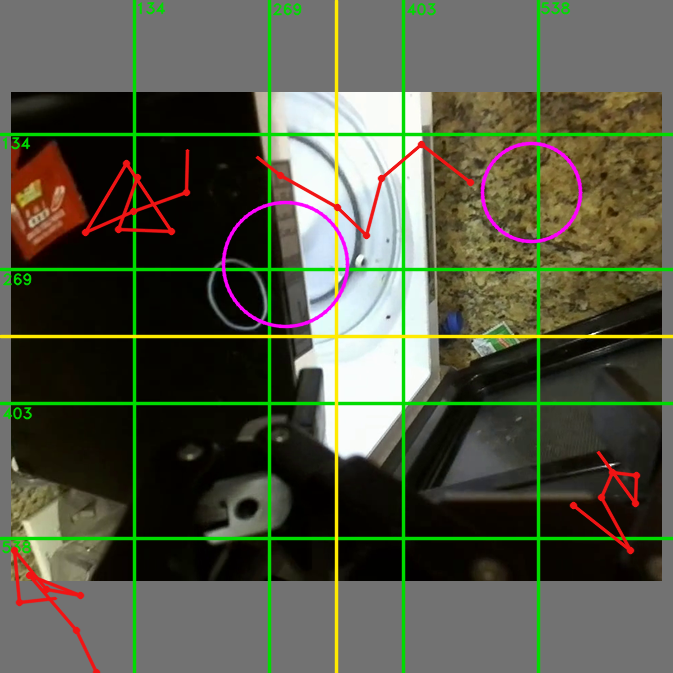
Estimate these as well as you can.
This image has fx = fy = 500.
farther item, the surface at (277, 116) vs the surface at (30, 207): surface at (30, 207)
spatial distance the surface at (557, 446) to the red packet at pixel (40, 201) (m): 0.346
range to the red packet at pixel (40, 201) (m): 0.311
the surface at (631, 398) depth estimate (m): 0.133
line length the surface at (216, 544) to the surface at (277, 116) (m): 0.197
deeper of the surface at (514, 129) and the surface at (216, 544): surface at (514, 129)
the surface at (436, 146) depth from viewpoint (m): 0.470
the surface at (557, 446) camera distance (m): 0.298
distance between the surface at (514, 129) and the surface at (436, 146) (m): 0.073
